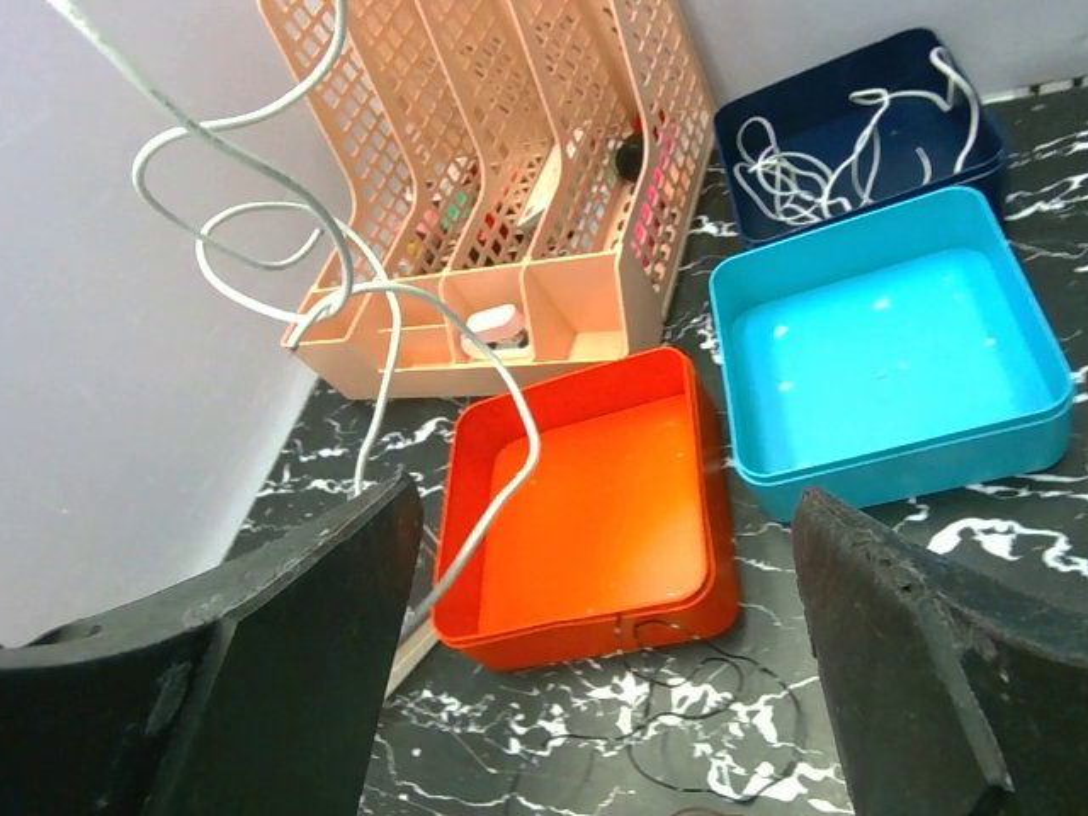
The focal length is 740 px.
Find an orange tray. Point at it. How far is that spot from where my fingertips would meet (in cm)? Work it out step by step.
Where the fingertips would meet: at (600, 502), depth ~ 14.9 cm
Orange tray: at (583, 617), depth ~ 41.6 cm
Forward = object depth - fingertip depth = 41.6 - 14.9 = 26.7 cm
Right of the fingertips ~ -1.4 cm
Down from the fingertips ~ 9.7 cm
Distance = sqrt(forward**2 + right**2 + down**2) = sqrt(26.7**2 + (-1.4)**2 + 9.7**2) = 28.4 cm
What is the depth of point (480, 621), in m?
0.51
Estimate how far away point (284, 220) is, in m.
0.75
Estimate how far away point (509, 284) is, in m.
0.58
